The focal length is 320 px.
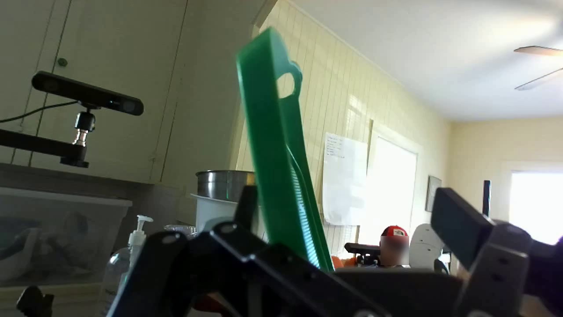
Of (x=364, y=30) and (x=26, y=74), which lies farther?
(x=364, y=30)

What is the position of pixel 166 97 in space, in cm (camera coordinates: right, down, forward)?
(-53.8, -28.8, 148.2)

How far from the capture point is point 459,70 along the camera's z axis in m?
3.097

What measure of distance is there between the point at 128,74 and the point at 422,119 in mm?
3544

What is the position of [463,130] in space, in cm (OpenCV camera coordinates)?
(249.5, -41.2, 448.6)

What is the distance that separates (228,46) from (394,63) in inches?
92.20

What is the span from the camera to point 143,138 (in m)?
1.400

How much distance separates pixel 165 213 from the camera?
128.7cm

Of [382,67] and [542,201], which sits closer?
[382,67]

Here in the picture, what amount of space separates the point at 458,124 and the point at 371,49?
2.337 metres

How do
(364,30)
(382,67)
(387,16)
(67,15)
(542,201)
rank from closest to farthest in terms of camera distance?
(67,15)
(387,16)
(364,30)
(382,67)
(542,201)

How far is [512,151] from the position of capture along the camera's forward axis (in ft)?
13.218

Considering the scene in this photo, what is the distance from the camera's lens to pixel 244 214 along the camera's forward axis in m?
0.126

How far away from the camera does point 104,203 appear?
1.036 meters

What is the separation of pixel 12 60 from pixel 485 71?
346.2cm

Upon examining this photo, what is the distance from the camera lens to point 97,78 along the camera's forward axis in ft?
4.250

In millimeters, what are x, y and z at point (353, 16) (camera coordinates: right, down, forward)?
(543, -1123, 2531)

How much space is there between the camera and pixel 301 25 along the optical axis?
2576 millimetres

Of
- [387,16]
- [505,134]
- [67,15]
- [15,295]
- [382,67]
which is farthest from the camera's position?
[505,134]

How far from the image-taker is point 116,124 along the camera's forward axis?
4.363 ft

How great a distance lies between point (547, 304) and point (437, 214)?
0.052 meters

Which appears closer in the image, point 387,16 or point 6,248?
point 6,248
